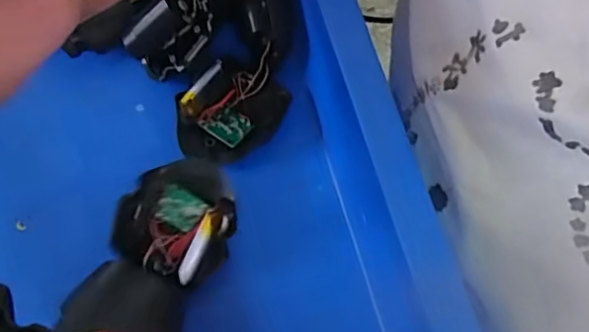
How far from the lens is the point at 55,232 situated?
0.30m

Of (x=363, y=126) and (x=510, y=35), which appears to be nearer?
(x=510, y=35)

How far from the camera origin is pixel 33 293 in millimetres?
293

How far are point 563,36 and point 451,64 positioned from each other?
4.4 cm

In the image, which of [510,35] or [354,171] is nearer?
[510,35]

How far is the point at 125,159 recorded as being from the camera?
0.32 m

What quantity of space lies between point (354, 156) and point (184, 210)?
9.7 cm

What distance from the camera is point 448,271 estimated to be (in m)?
0.30

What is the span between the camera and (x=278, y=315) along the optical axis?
28.2cm

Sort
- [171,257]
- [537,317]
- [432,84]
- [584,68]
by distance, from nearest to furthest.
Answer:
1. [584,68]
2. [537,317]
3. [432,84]
4. [171,257]

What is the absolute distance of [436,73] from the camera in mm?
231

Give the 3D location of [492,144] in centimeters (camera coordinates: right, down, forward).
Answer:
(7.4, -0.8, 21.8)

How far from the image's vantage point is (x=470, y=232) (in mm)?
231

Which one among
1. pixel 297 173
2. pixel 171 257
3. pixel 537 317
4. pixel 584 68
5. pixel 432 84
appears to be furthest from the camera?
pixel 297 173

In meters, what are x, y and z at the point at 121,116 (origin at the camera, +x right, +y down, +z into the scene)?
(-0.093, -0.027, 0.316)

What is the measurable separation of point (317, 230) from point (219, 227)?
0.05 meters

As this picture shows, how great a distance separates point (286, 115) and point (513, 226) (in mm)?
133

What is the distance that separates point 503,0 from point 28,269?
250 millimetres

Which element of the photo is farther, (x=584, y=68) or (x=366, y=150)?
(x=366, y=150)

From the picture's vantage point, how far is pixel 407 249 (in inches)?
12.08

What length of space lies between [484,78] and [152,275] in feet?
0.55

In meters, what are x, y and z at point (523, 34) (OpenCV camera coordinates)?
(0.077, -0.044, 0.198)

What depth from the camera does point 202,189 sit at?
0.937 ft
